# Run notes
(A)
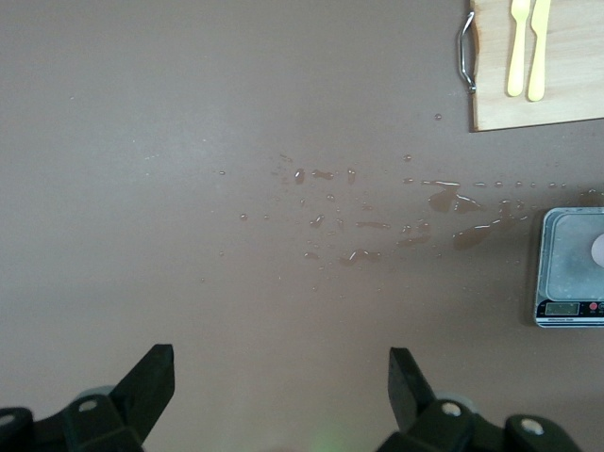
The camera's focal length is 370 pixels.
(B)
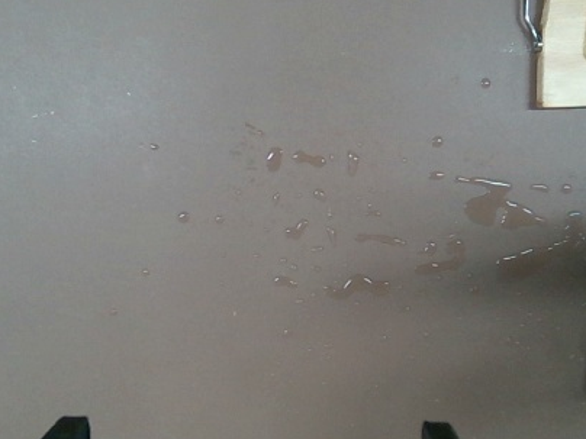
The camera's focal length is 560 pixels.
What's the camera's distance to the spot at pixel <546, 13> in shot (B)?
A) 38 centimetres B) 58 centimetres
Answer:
B)
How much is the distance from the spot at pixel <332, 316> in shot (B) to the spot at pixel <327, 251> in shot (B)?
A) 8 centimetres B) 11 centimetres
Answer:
A)
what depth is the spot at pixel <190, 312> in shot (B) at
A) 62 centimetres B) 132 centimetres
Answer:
A)
